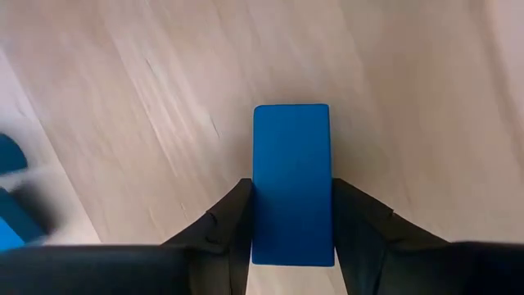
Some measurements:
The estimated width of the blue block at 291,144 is 2.7 centimetres.
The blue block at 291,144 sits 9.7 centimetres from the camera.
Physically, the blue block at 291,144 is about 5.7 centimetres in length.
